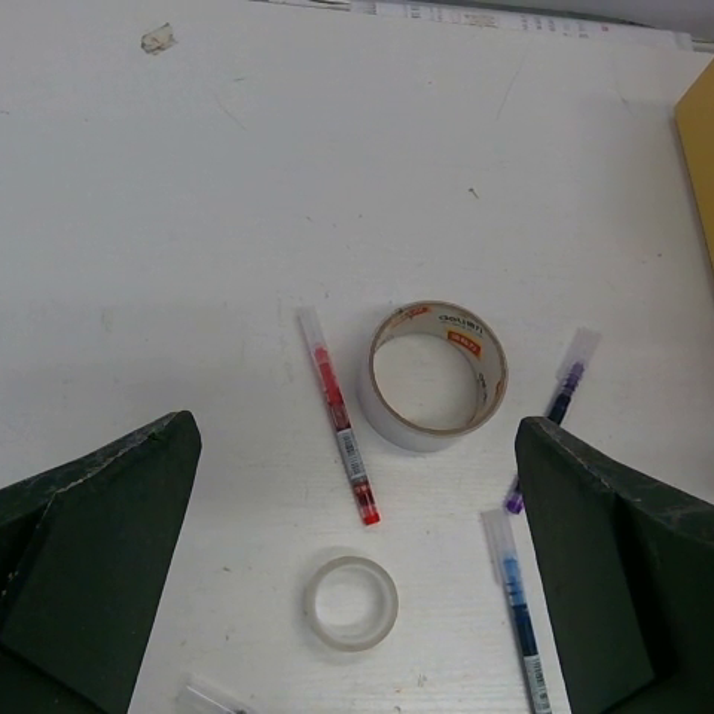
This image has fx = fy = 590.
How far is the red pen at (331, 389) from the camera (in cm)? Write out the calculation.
True size ~ 14.2 cm
Opposite edges: (306, 308), (372, 524)
Apparent size = sqrt((372 - 306)**2 + (524 - 308)**2) = 226 px
Distance = focal length * true size / apparent size = 590 * 14.2 / 226 = 37.1 cm
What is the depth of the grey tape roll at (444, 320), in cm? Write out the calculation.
True size ~ 9.0 cm
Opposite edges: (365, 411), (494, 335)
Apparent size = sqrt((494 - 365)**2 + (411 - 335)**2) = 150 px
Distance = focal length * true size / apparent size = 590 * 9.0 / 150 = 35.4 cm
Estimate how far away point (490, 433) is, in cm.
37.8
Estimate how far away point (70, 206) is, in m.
0.388
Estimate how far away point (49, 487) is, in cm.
9.3
